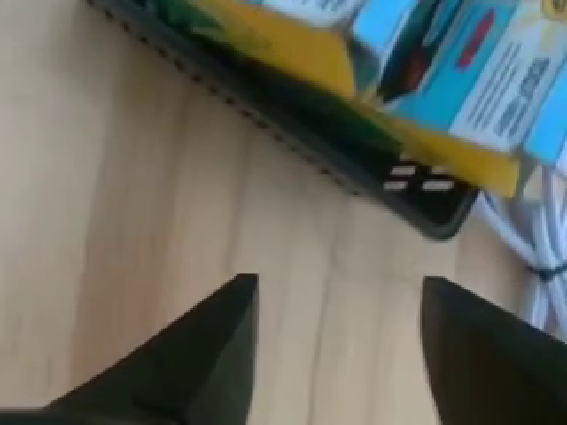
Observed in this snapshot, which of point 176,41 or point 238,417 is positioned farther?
point 176,41

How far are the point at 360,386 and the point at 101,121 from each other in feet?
0.448

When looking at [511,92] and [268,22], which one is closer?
[268,22]

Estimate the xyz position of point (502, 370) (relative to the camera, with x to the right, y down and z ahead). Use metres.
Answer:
(0.028, 0.020, 0.074)

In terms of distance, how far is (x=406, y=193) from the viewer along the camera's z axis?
173 mm

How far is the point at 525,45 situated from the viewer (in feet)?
0.527

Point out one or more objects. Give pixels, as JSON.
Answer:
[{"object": "tray", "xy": [264, 71]}, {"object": "white coiled cable", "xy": [548, 252]}]

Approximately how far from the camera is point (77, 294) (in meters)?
0.193

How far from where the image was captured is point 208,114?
0.210 meters

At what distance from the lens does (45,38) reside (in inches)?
7.67

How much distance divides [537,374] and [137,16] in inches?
5.32

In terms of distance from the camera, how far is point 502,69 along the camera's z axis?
0.159 m

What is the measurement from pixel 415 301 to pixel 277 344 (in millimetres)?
59

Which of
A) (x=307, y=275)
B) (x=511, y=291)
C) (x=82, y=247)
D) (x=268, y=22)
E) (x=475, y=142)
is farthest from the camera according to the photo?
(x=511, y=291)

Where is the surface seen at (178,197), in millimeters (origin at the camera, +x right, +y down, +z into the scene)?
(-37, -5, 205)

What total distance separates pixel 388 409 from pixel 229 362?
0.161 meters

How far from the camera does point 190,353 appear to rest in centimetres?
7.3

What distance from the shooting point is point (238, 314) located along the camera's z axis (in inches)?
3.40
